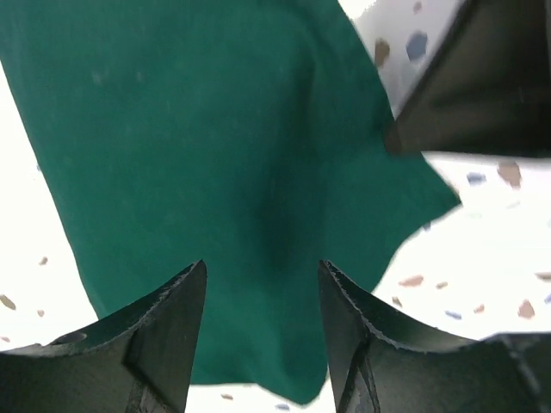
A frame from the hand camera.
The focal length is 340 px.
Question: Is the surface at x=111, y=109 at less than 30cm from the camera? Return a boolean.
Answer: true

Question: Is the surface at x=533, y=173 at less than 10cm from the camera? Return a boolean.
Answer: false

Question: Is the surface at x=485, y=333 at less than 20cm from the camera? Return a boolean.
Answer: false

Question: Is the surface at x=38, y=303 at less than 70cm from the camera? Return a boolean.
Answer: true

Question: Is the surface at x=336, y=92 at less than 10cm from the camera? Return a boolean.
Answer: false

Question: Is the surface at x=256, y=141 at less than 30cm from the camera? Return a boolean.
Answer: true

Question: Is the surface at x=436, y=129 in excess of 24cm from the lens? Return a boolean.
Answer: false

